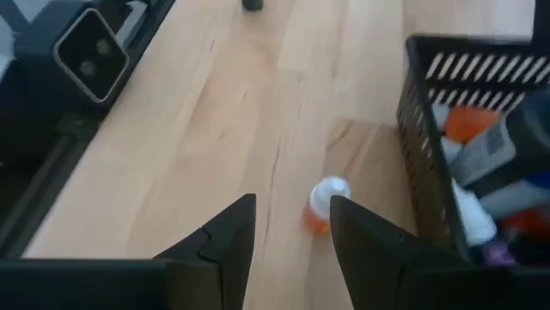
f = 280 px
<question>Tell me whether the orange bottle at (322, 205) is left or right of the end effector.</question>
<answer>Right.</answer>
<question>Along the viewing direction, how far away is the orange bottle at (322, 205)?</question>
<answer>12.1 centimeters.</answer>
